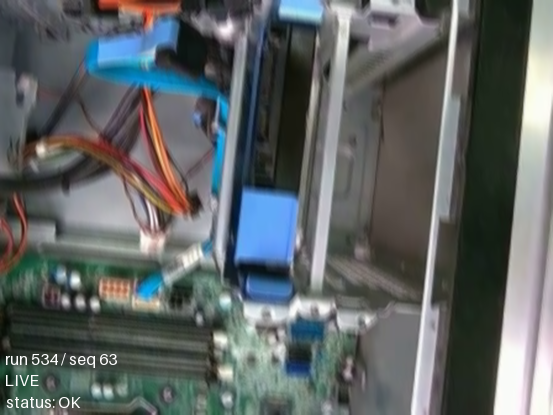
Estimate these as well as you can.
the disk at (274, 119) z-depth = 7.4 inches.
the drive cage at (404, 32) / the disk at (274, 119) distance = 2.7 inches.
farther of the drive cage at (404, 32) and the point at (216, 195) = The point at (216, 195).
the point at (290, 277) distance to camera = 7.6 inches.
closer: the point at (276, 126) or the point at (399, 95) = The point at (276, 126).
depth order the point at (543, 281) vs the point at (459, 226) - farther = The point at (543, 281).
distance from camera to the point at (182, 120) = 13.0 inches.
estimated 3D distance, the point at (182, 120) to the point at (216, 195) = 3.7 inches.
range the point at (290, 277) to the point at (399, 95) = 6.2 inches.
